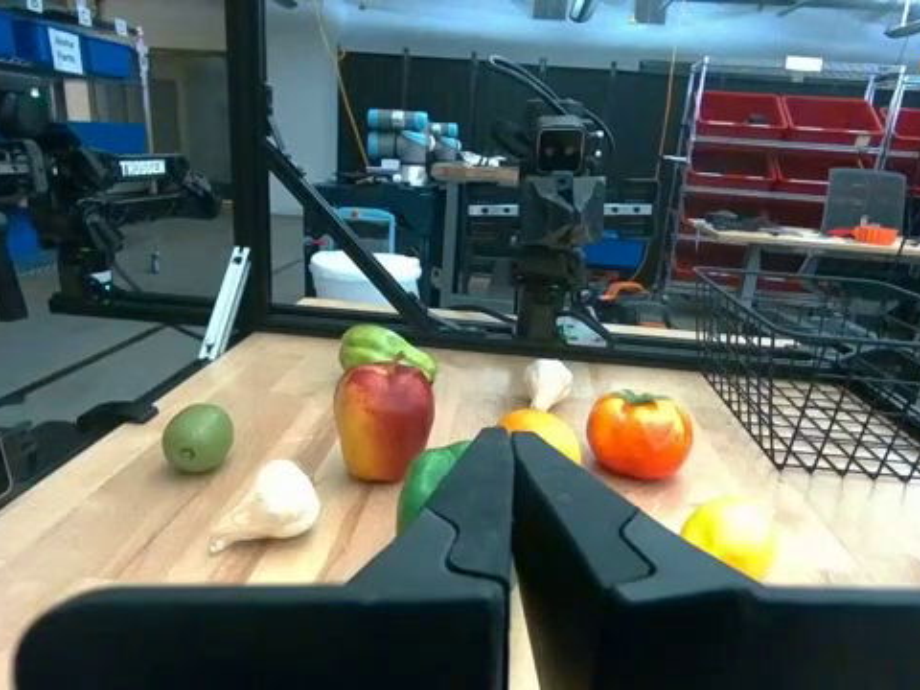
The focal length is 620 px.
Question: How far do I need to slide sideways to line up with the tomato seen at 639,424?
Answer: Right by 12.9 cm.

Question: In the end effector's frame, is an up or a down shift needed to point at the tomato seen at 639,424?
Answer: Down.

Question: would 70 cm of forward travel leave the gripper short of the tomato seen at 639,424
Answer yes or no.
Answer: No.

